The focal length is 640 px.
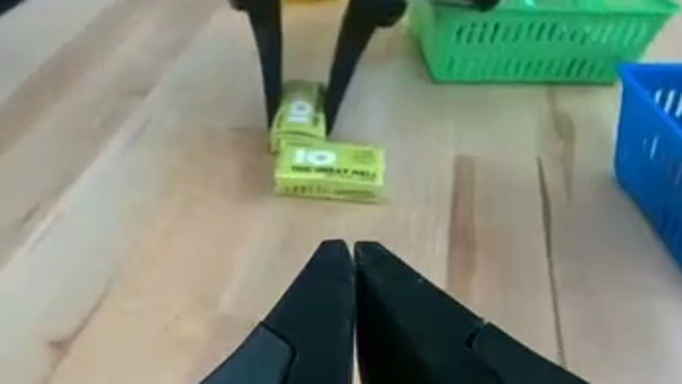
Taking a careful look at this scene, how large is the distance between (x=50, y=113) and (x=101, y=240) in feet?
0.367

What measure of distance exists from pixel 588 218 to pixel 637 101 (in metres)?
0.059

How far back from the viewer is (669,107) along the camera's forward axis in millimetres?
332

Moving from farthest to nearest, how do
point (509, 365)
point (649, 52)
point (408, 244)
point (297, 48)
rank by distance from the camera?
point (649, 52) → point (297, 48) → point (408, 244) → point (509, 365)

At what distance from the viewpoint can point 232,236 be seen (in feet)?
0.940

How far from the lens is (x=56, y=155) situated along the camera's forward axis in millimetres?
319

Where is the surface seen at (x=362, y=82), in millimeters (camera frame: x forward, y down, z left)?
(403, -69, -13)

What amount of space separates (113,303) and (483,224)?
6.62 inches

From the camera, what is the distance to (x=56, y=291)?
0.253 meters

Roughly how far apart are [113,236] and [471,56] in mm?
235

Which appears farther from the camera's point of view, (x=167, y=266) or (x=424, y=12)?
(x=424, y=12)

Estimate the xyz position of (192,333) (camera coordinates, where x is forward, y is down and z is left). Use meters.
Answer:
(0.245, 0.054, 0.057)

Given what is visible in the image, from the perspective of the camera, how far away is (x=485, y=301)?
27.1cm

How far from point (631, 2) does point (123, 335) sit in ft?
1.215

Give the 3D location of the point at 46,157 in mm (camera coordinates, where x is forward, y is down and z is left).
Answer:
(318, -18, 150)

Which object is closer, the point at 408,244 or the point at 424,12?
the point at 408,244

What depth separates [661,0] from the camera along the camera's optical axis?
39.9 cm

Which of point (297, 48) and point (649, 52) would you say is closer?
point (297, 48)

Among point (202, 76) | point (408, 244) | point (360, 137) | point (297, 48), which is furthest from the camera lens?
point (297, 48)

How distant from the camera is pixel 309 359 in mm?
68

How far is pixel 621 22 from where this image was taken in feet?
1.273

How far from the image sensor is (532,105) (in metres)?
0.397
